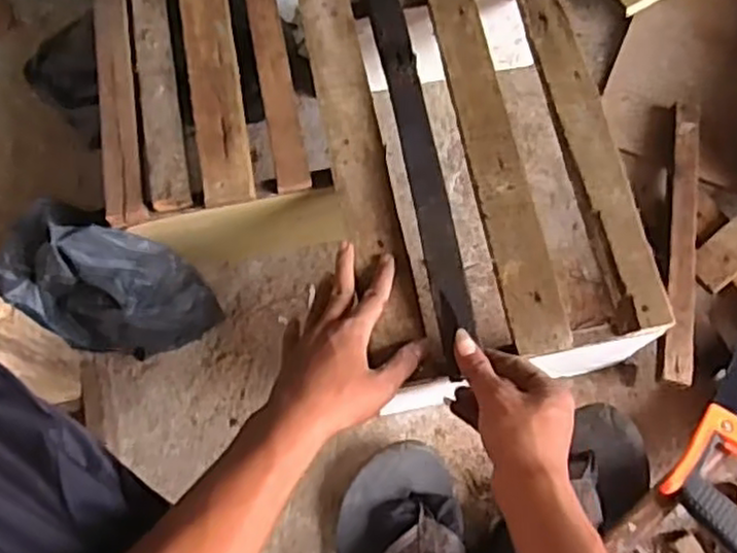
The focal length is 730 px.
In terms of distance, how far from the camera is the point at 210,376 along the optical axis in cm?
76.3

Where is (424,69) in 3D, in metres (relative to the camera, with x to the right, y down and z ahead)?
(0.068, -0.248, 0.856)

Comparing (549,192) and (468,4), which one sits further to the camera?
(549,192)

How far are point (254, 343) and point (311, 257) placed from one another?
0.351 feet

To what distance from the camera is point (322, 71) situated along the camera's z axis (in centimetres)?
68.3

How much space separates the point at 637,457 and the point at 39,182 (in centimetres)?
70.9

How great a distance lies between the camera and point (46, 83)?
2.778 feet

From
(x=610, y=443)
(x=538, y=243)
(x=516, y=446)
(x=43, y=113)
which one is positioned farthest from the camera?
(x=43, y=113)

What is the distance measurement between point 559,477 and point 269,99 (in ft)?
1.374

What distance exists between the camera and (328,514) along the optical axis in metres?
0.721

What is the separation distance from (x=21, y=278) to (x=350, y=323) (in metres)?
0.319

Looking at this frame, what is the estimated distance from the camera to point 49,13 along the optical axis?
0.924 metres

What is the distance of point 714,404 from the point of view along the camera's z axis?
0.680m

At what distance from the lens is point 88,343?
716 mm

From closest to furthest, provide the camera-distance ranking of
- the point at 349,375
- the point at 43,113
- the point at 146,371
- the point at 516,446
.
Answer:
the point at 516,446, the point at 349,375, the point at 146,371, the point at 43,113

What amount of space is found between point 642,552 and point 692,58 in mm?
554

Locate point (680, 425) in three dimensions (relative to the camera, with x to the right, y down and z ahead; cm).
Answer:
(30.8, 14.5, 71.1)

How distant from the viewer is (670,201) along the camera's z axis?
0.782m

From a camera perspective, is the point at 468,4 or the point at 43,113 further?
the point at 43,113

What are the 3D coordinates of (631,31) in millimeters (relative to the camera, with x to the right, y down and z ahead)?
(323, -301, 861)

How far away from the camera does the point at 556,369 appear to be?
0.729 meters

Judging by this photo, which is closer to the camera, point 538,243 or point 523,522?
point 523,522

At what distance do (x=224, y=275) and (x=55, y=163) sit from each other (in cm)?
25.4
